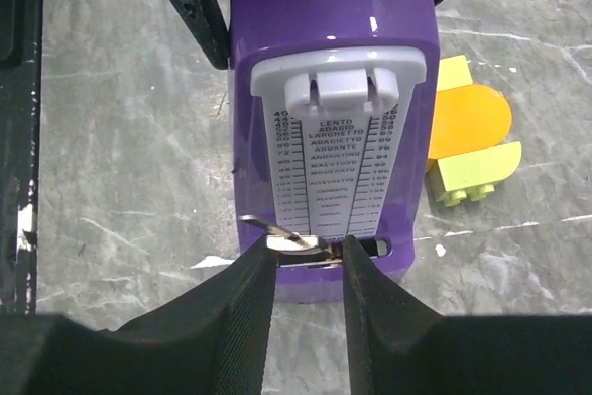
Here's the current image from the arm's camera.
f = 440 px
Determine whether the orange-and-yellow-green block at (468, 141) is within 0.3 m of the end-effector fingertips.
Yes.
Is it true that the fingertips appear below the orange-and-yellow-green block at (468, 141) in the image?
Yes.
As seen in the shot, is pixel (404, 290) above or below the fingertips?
Below.
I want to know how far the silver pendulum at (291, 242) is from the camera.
0.147 m.
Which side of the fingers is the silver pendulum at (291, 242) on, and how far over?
0.005 m to the left.
